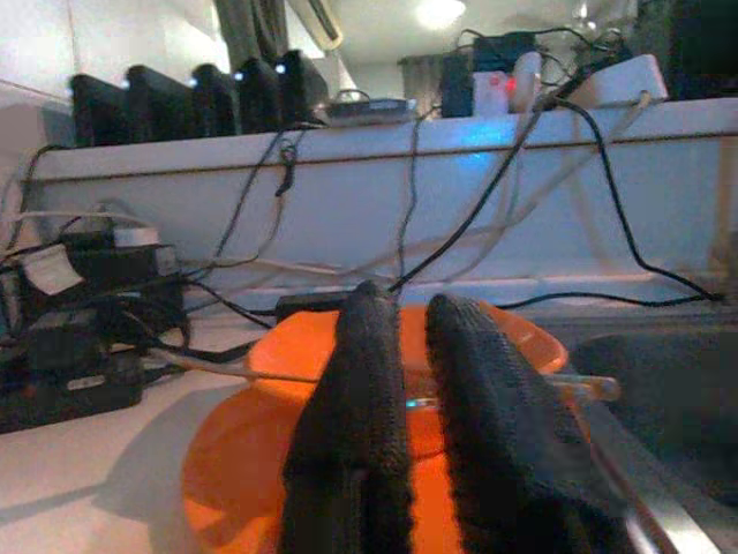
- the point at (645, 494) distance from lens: 23 centimetres
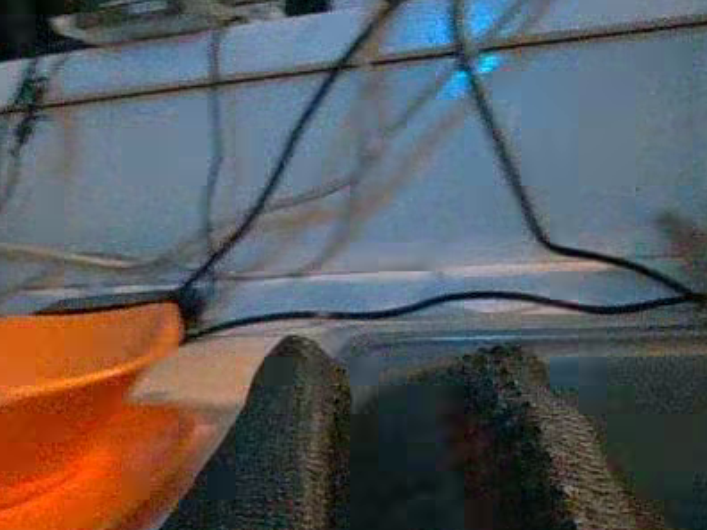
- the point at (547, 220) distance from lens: 53 centimetres
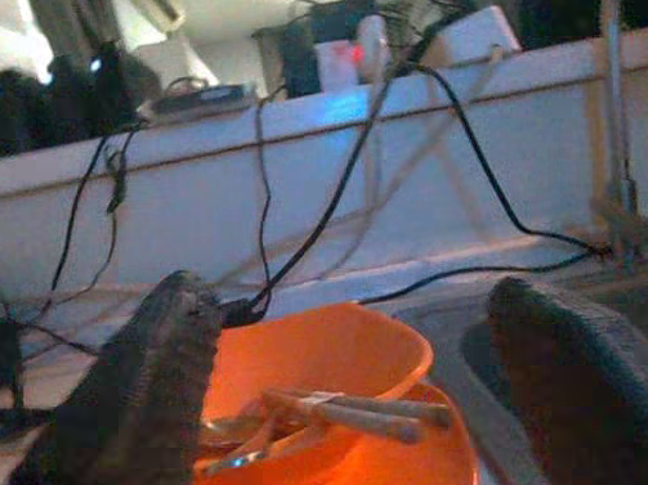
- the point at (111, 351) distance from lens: 7 centimetres
